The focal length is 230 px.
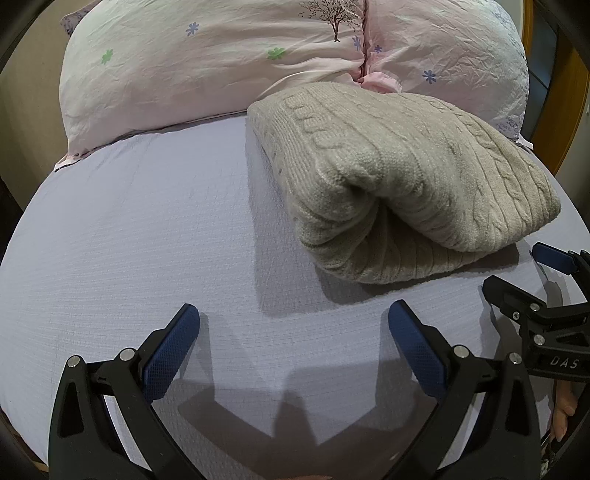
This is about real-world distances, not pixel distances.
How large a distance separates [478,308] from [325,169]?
0.135m

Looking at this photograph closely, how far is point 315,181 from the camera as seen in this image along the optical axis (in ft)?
0.243

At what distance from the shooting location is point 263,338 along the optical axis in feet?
0.355

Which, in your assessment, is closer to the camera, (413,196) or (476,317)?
(413,196)

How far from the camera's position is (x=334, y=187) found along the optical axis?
0.071 metres

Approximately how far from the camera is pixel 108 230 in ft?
0.480

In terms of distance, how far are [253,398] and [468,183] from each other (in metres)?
0.160

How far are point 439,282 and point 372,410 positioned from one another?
0.087 meters

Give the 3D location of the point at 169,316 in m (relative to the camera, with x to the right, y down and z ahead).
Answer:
(-0.070, 0.042, 0.112)

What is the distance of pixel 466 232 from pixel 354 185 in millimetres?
81

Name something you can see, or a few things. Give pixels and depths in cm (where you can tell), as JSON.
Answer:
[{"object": "lavender bed sheet", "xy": [148, 240], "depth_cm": 14.1}, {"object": "beige cable-knit sweater", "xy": [398, 177]}]

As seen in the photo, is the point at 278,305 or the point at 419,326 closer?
the point at 419,326

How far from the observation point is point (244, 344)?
10.6 cm

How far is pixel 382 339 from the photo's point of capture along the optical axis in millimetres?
106

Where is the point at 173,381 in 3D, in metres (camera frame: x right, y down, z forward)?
(-0.062, 0.072, 0.092)

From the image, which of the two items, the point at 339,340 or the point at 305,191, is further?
the point at 339,340

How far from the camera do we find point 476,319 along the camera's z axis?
105 millimetres

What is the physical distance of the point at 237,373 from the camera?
9.7cm
